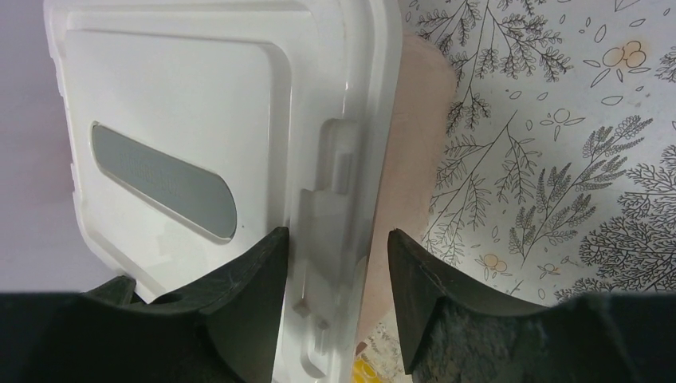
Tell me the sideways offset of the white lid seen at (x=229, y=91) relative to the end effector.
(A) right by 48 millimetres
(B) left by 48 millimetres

B

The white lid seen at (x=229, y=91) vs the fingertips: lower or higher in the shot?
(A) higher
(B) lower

A

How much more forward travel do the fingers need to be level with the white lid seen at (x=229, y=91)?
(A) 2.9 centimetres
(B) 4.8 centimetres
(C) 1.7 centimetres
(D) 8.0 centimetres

B

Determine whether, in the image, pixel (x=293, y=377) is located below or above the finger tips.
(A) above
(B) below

B

